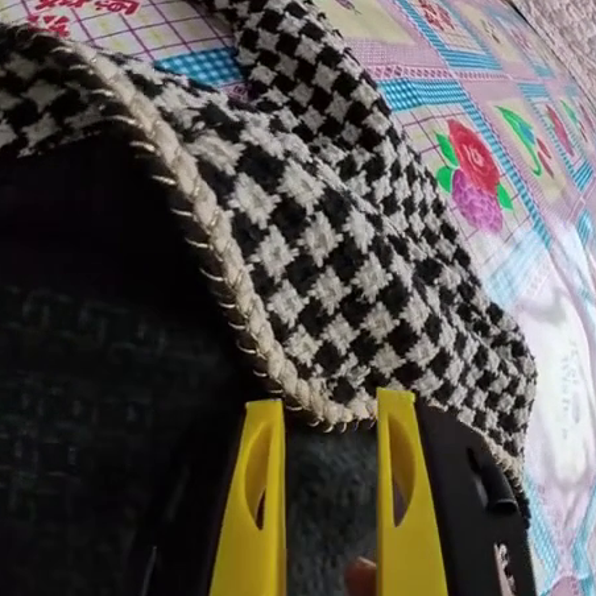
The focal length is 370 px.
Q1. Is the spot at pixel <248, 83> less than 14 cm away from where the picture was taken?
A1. no

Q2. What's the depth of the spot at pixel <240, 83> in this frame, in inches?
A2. 9

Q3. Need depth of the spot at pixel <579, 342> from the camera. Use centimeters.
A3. 40

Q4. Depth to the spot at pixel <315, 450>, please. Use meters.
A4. 0.17

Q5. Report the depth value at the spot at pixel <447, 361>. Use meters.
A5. 0.20

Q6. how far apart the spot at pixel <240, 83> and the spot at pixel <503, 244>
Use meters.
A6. 0.29

